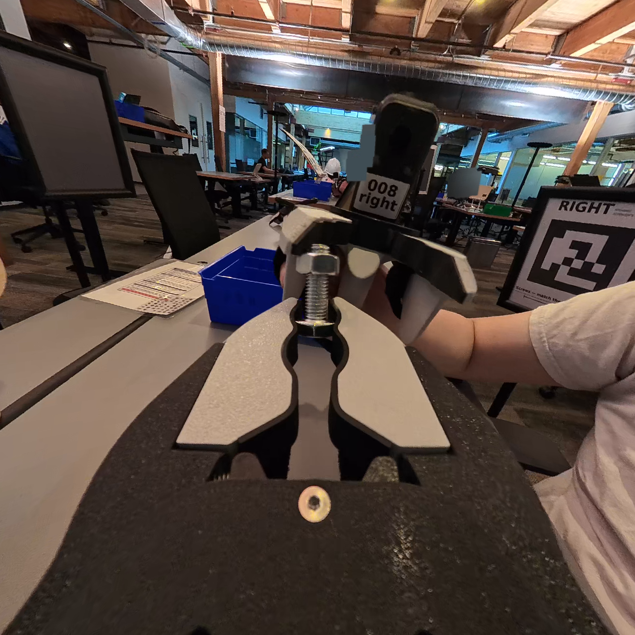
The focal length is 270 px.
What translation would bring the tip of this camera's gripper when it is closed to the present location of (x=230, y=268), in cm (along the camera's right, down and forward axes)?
(-18.8, -9.9, 43.0)

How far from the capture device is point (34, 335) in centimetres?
41.6

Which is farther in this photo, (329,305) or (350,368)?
(329,305)

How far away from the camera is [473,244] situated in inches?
152.36

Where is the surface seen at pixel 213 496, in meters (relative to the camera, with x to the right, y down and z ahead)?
(-0.020, 0.034, 0.050)

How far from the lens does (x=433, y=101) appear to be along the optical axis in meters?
4.810

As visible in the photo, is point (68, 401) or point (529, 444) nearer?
point (68, 401)

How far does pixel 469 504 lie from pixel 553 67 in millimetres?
7138

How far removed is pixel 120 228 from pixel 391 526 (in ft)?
15.204

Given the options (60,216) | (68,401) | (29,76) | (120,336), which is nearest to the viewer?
(68,401)

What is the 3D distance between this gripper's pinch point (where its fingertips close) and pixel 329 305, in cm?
2.6

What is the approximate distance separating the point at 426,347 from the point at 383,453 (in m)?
0.333

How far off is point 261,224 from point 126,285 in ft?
3.605

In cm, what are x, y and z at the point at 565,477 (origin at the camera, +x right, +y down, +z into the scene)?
(32.2, 20.8, 34.6)

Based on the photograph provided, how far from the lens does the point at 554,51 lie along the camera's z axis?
4522 millimetres

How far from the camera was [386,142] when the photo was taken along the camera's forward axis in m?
0.194

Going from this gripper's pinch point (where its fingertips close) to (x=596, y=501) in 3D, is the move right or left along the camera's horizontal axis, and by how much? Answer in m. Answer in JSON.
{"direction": "right", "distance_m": 0.282}

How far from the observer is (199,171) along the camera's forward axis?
399.7 centimetres

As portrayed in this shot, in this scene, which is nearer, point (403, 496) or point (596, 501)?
point (403, 496)

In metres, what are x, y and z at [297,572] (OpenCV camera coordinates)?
(-0.003, 0.040, 0.041)

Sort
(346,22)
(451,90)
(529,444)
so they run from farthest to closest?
(451,90) > (346,22) > (529,444)

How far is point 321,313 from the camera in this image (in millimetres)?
112

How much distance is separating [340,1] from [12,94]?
18.495 feet

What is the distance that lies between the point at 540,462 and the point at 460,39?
683.6 centimetres

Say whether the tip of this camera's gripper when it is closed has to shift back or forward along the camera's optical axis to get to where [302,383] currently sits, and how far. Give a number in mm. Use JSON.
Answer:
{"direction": "forward", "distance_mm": 256}

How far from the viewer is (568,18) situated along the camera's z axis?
4025 mm

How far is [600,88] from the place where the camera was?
4405 millimetres
